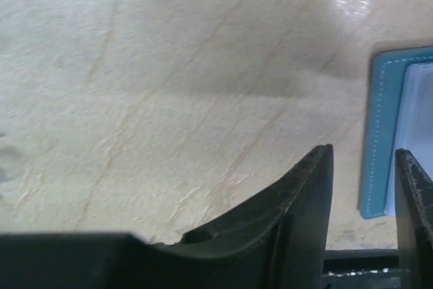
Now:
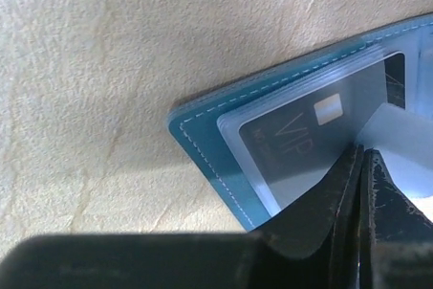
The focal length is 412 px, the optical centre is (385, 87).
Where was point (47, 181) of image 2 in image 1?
[274, 83]
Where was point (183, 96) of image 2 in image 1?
[378, 43]
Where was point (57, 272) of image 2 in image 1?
on the gripper
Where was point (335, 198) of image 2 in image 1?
on the gripper
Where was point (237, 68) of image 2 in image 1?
[416, 32]
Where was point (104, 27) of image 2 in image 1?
out of view
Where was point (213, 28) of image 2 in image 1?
out of view
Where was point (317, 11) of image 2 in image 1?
out of view
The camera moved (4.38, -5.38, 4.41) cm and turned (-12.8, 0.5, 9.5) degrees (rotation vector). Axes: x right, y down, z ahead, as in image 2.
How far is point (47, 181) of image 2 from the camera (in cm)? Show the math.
In image 1: (274, 83)
Lens distortion: too large to triangulate
Depth ~ 10.8 cm
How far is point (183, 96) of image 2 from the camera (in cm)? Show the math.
In image 1: (378, 43)
Lens distortion: small
Without the rotation = (378, 43) rotated by (12.8, -0.5, -9.5) degrees = (359, -51)
Disparity in x = 359 - 183 = 176 px
Pixels from centre = 359 - 385 = -26 px
Depth = (focal length * move right - pixels from centre * move ahead) / disparity = (412 * 4.38 - (-26) * 4.41) / 176 = (1804.56 - (-114.66)) / 176 = 1919.22 / 176 = 10.9 cm
